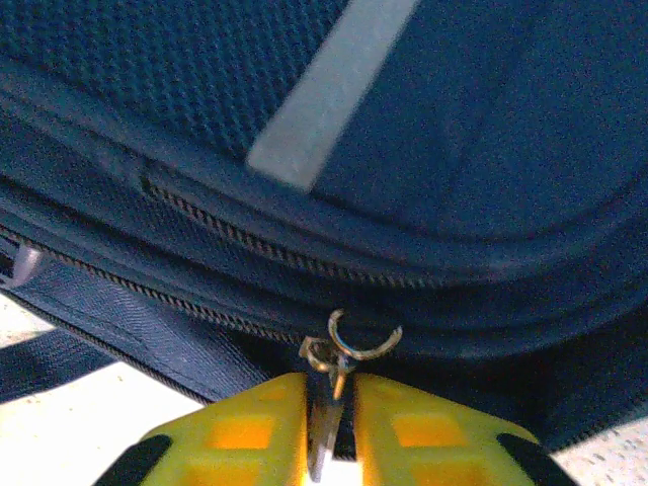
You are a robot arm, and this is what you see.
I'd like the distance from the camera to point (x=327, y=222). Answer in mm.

Maybe 73 mm.

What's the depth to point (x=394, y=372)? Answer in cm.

About 9.1 cm.

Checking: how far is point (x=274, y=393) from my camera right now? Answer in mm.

Maybe 79 mm.

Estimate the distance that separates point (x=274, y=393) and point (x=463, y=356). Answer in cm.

Looks like 3.9 cm.

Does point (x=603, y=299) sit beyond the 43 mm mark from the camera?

yep

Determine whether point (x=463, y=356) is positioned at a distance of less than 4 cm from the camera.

nope

